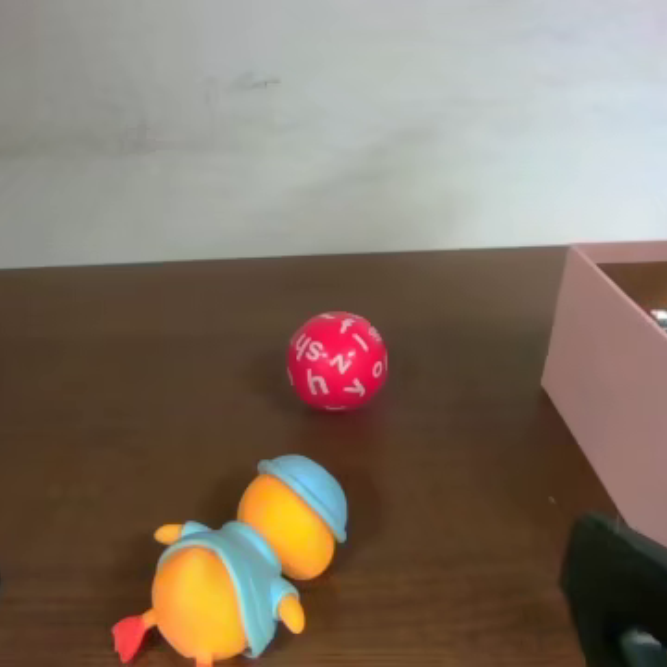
If this photo were placed immediately to the left of another photo, would the duck be closer to the join than to this photo's outer edge?
no
If you removed whichever of the red ball or the duck is further left in the image, which would remain?
the red ball
Flicking between left and right images of a stereo camera here, which would appear to jump less: the red ball or the duck?
the red ball
